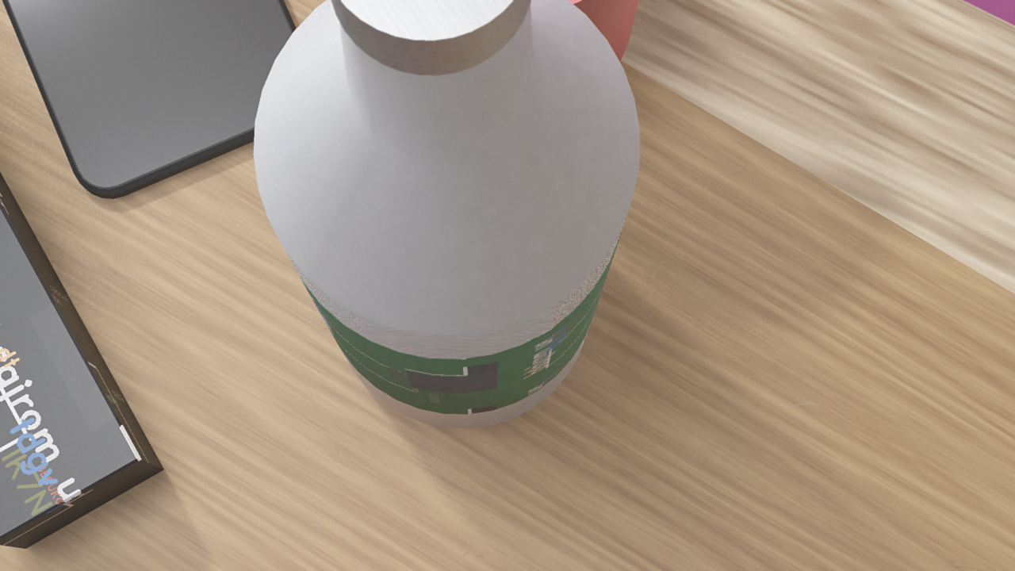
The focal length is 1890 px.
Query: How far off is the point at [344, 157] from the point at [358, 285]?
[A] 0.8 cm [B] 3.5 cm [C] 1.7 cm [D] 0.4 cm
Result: B
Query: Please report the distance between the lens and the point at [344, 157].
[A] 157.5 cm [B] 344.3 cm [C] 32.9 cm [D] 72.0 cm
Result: C
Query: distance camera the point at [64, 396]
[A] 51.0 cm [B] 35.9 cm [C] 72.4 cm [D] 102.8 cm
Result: A
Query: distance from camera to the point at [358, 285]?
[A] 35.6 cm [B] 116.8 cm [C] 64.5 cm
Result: A
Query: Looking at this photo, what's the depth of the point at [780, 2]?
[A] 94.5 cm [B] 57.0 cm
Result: B
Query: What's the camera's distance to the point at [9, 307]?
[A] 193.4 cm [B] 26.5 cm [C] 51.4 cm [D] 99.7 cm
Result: C
